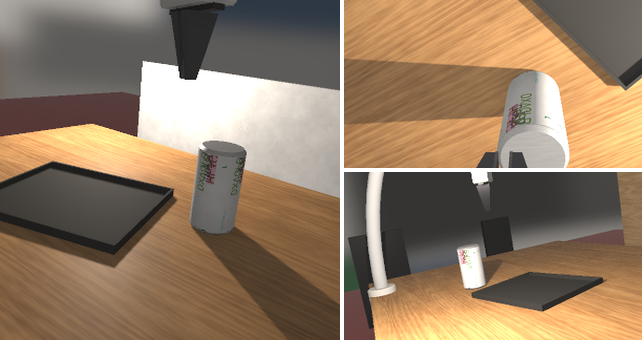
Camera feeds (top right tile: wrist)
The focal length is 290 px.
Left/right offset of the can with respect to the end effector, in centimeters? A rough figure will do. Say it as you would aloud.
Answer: two centimetres to the right
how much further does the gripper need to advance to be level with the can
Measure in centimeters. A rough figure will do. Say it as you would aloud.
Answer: nine centimetres
